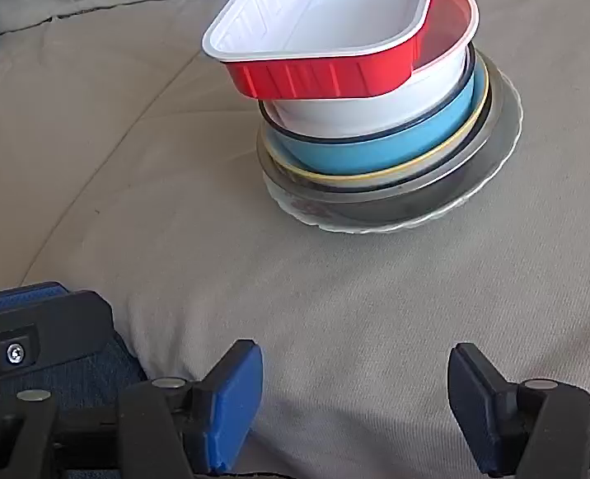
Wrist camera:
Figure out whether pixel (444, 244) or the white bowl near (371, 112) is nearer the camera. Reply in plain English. It looks like the white bowl near (371, 112) is nearer.
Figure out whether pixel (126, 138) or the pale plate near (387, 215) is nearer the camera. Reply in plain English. It looks like the pale plate near (387, 215) is nearer.
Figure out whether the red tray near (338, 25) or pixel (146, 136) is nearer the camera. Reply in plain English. It looks like the red tray near (338, 25) is nearer.
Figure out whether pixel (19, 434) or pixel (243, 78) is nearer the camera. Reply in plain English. It looks like pixel (19, 434) is nearer.
